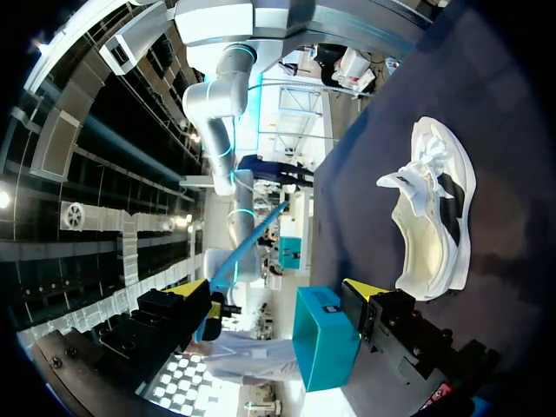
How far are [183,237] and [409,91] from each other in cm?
784.2

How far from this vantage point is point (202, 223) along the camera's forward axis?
7129mm

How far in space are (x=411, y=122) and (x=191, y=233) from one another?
7.81 m

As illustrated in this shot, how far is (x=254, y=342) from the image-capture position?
1.11m

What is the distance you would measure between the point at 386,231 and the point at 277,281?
6413mm

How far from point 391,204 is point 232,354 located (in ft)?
4.33

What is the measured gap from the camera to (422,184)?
17.4 cm

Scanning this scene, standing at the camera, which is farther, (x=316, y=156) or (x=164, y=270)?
(x=164, y=270)

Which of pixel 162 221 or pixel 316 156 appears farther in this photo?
pixel 162 221

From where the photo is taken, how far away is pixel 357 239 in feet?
1.78

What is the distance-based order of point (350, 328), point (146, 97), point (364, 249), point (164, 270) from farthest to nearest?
point (164, 270) > point (146, 97) > point (364, 249) > point (350, 328)

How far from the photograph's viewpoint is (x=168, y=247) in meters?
5.79

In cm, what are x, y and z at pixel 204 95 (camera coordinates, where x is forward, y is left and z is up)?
(39.5, 19.4, 31.8)

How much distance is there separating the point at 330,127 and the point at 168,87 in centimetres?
478.6

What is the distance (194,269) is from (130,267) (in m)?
3.50

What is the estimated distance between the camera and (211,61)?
467mm

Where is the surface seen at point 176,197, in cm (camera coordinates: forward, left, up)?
(621.3, 376.1, 57.1)

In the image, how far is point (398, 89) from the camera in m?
0.30

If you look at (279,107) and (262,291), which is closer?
(279,107)

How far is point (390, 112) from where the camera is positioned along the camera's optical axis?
35.1cm

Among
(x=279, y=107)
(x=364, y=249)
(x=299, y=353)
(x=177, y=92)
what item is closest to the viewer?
(x=364, y=249)

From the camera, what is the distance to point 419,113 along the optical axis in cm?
25.0

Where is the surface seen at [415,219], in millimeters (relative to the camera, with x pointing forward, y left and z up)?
(211, -202, -10)
